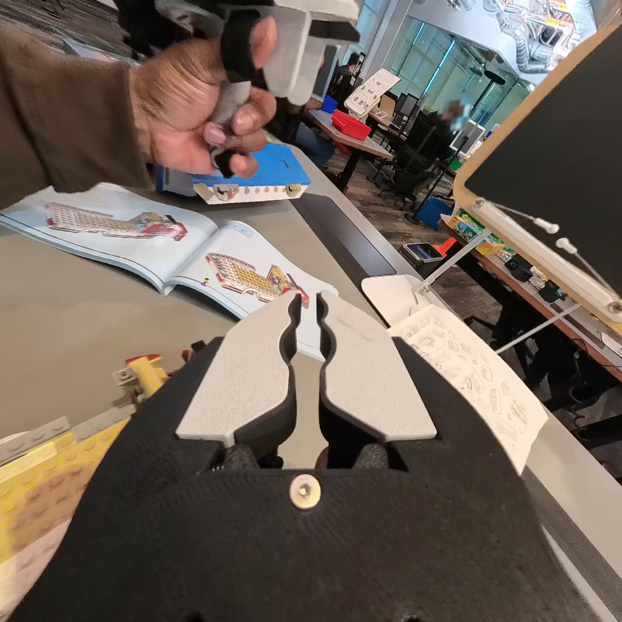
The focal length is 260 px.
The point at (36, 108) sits 18 cm from the camera.
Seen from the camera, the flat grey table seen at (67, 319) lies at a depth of 20 cm.
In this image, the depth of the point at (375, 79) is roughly 244 cm.
